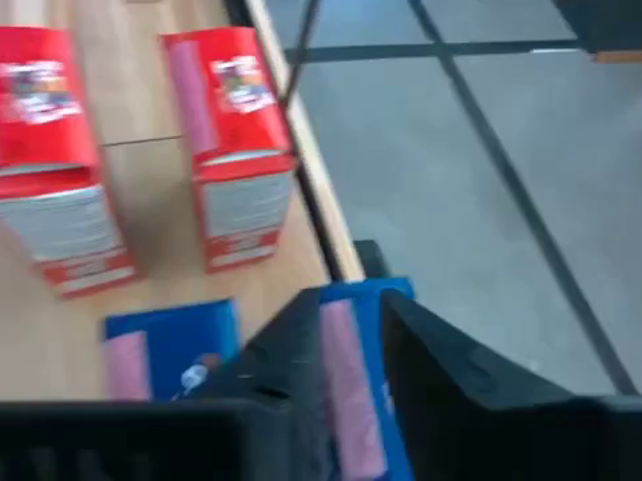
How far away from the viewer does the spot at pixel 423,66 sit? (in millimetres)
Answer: It's 1704 millimetres away.
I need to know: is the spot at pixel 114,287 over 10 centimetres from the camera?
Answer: Yes.
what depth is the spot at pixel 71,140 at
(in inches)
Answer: 5.9 inches or so.
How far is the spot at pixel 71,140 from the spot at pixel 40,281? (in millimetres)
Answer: Just about 131 millimetres.
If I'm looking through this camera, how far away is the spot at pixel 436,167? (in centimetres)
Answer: 149.8 centimetres.
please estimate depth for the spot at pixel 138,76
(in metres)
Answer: 0.370 metres from the camera.
